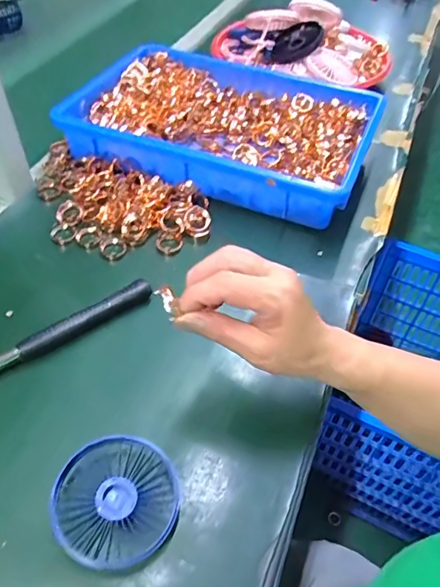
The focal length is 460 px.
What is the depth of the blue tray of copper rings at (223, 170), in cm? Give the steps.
Endpoints: (53, 107), (351, 194)
True span ≈ 40.5 cm
Span in pixels = sqrt((351 - 53)^2 + (194 - 107)^2) = 310 px
Distance from the camera = focal length * true span / span in pixels = 460 * 40.5 / 310 = 60.1 cm
